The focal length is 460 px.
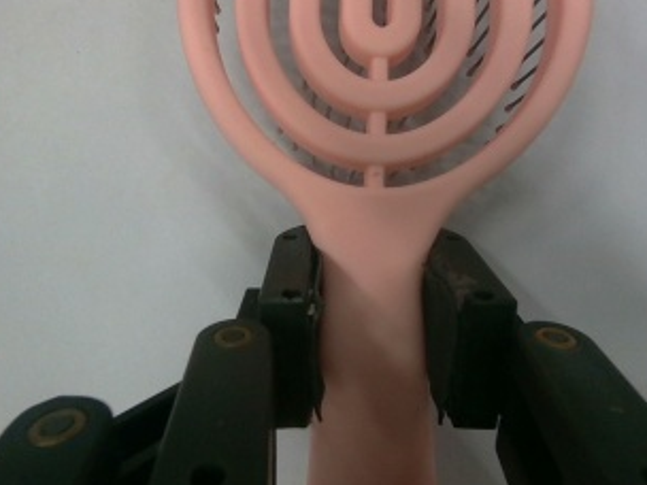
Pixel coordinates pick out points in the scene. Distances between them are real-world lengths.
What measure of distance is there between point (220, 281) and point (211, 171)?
0.089ft

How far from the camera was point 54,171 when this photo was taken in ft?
0.374

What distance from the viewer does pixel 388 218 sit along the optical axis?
7.5 cm

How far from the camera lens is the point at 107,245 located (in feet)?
0.369

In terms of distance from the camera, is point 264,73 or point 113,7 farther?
point 113,7

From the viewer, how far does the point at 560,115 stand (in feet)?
0.364

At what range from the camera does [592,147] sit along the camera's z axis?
110 millimetres

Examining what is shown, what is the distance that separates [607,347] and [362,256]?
0.071 metres

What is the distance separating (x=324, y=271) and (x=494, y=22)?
0.154 ft

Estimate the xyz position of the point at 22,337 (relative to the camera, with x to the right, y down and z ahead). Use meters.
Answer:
(-0.073, 0.023, 0.111)

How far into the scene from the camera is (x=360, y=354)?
0.077 metres

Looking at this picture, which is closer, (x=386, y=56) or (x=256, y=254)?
(x=386, y=56)

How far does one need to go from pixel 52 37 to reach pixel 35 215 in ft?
0.151

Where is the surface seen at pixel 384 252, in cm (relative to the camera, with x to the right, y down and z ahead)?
(1.0, 0.2, 7.6)

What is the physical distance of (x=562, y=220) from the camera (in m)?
0.110

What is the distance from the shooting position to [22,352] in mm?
111

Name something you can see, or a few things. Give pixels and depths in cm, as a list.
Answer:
- pink hairbrush (379,145): 7.1 cm
